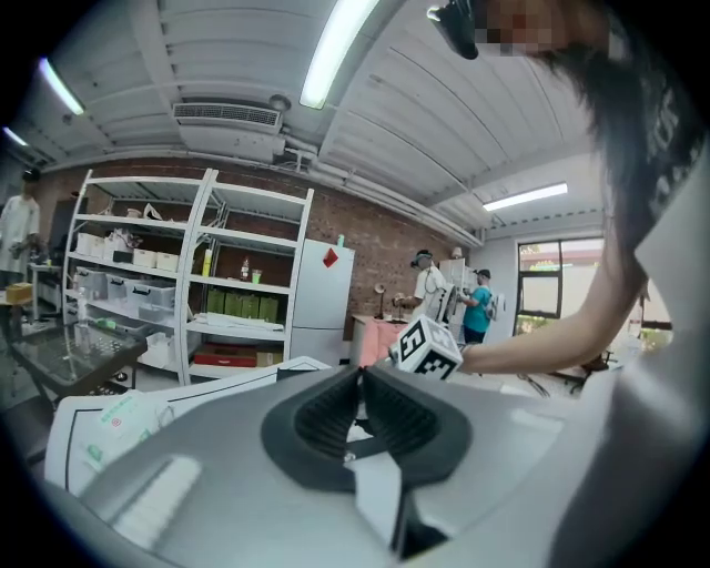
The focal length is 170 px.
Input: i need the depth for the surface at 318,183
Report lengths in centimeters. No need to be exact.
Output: 218
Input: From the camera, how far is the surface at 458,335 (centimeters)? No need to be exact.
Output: 272
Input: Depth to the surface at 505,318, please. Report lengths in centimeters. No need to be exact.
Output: 303
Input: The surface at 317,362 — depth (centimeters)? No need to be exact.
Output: 64
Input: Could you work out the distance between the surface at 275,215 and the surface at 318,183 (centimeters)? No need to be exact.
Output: 82
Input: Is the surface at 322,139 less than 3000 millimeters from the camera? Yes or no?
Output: Yes.
